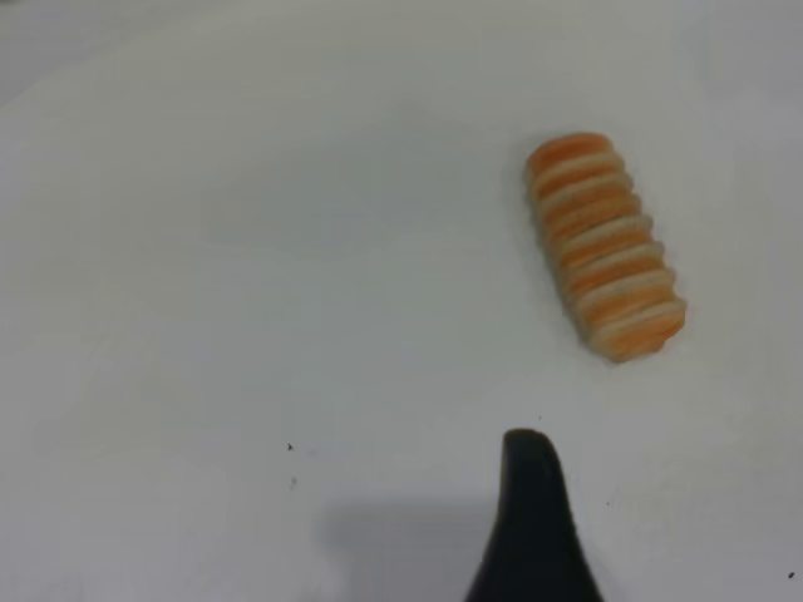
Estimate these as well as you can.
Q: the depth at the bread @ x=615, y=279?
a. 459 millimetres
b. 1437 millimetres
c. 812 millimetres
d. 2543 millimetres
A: a
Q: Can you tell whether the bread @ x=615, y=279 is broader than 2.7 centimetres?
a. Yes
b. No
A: a
